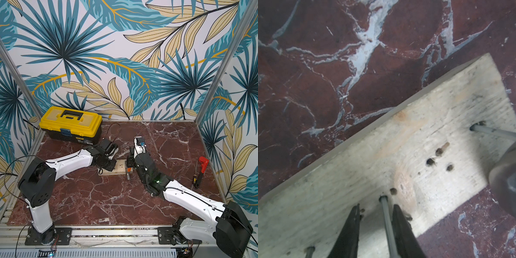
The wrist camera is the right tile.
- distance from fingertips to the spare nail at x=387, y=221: 12 millimeters
